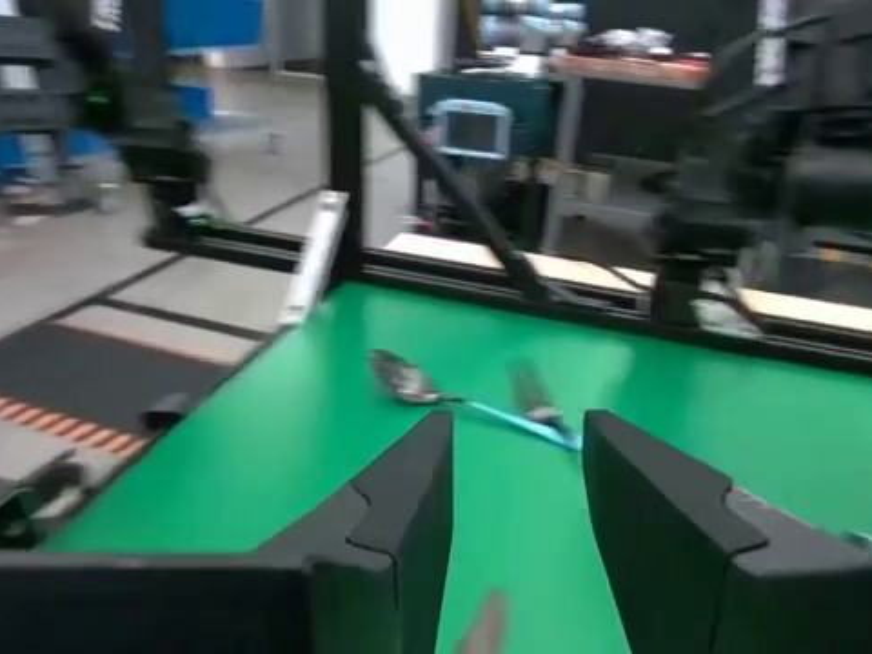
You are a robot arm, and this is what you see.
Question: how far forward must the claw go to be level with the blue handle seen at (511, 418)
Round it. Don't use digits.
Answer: Twelve inches

